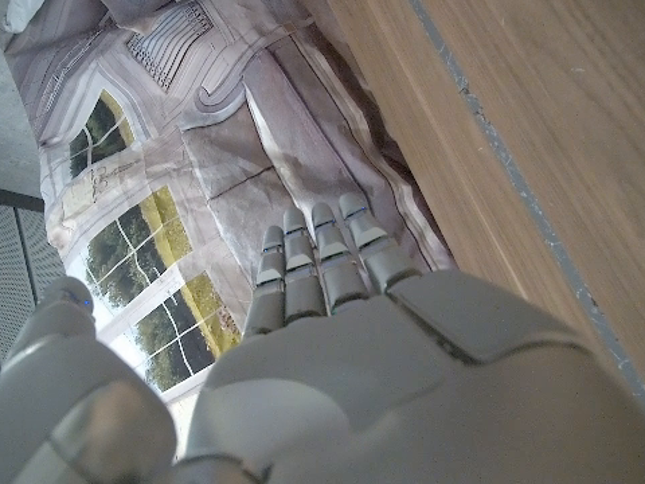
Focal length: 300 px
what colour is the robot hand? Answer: grey
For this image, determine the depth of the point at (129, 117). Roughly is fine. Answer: 27 in
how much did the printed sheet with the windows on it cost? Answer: there's no way to tell its price from the photo.
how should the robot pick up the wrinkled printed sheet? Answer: pinch it gently by an edge and lift slowly so it doesn't tear or crease more.
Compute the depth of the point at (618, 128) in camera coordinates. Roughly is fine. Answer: 8 in
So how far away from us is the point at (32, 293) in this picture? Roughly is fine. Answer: 44 in
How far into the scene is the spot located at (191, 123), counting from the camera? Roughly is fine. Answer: 25 in
